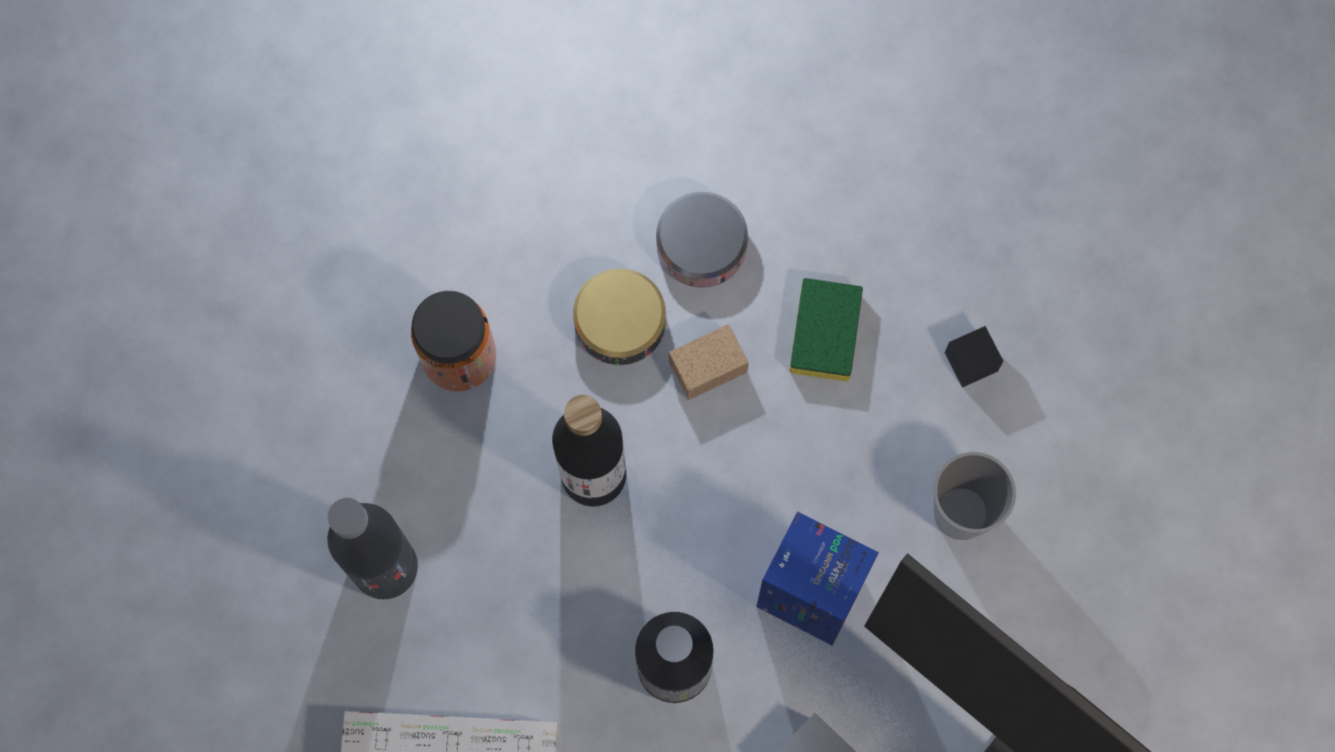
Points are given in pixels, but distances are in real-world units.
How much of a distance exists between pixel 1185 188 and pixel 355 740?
0.92 meters

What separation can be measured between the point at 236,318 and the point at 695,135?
463 millimetres

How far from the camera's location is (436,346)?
1.88 metres

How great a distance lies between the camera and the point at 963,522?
6.356 ft

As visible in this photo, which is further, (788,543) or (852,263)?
(852,263)

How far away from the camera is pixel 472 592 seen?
192.7cm

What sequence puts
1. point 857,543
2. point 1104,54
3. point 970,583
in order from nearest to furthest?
point 857,543 < point 970,583 < point 1104,54

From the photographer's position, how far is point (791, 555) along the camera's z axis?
1.79 m

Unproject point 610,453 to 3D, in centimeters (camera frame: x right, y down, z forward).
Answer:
(-4.8, 6.5, 180.5)

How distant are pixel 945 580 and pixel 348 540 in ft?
1.79

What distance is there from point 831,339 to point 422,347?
1.226 feet

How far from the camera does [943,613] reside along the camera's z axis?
157.4cm

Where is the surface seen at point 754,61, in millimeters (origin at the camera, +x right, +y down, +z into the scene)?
(84, -301, 2059)

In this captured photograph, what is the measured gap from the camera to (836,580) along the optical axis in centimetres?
178.2

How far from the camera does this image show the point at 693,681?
1.81 meters

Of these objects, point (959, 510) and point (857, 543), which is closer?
point (857, 543)

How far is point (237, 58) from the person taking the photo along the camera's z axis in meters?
2.06
